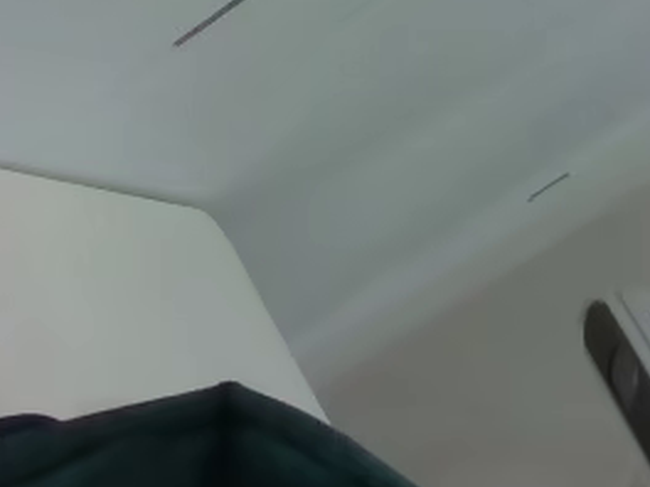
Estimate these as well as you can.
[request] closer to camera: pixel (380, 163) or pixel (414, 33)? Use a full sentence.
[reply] Between pixel (380, 163) and pixel (414, 33), the one more in the foreground is pixel (414, 33).
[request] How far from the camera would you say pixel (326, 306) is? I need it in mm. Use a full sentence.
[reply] The distance between the lens and pixel (326, 306) is 1329 mm.
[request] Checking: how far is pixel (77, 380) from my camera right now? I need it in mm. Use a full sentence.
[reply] The distance between the lens and pixel (77, 380) is 671 mm.
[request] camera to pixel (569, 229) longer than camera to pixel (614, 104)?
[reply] Yes
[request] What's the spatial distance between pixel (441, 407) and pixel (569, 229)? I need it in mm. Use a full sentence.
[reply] As the crow flies, pixel (441, 407) to pixel (569, 229) is 233 mm.
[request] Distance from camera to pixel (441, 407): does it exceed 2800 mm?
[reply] No
